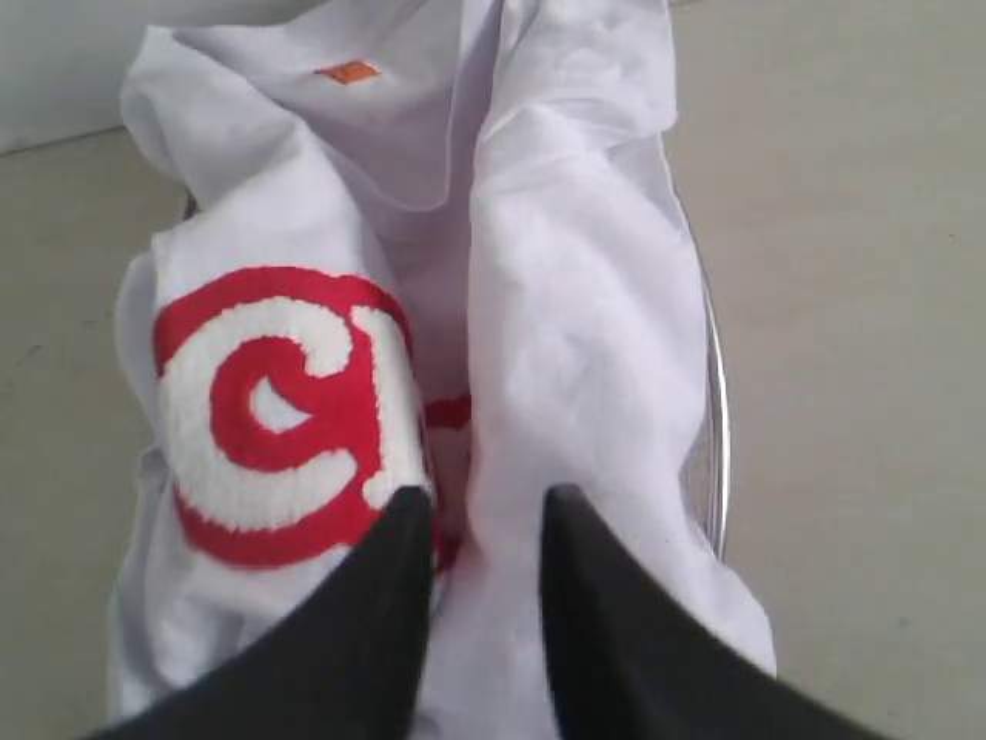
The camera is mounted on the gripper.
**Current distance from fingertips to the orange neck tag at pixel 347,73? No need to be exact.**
10 inches.

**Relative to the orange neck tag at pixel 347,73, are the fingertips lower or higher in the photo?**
Lower.

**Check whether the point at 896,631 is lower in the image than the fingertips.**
Yes.

